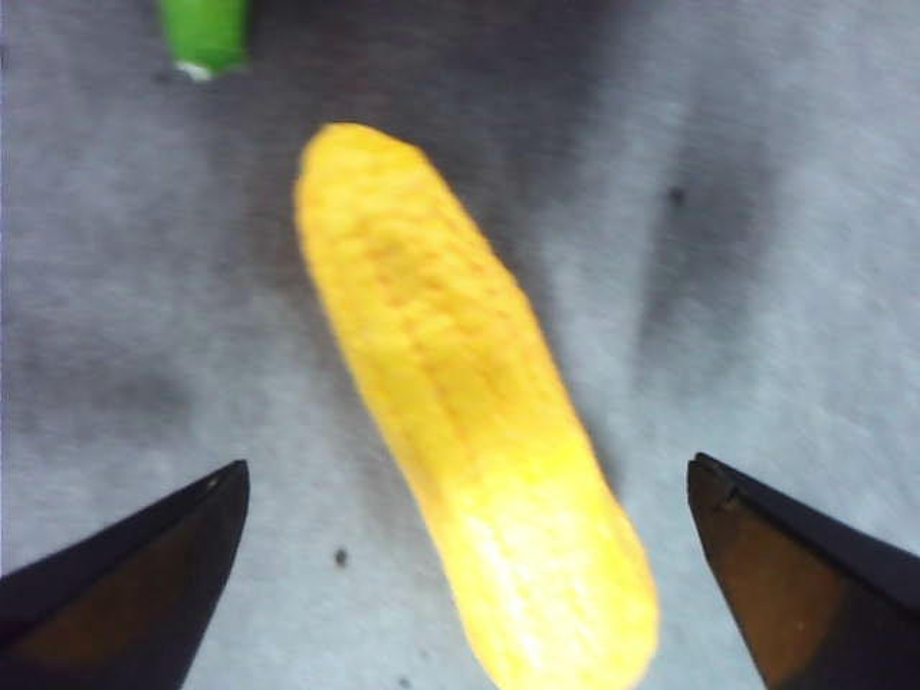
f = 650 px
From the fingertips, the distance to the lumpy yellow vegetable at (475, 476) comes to 1.1 cm.
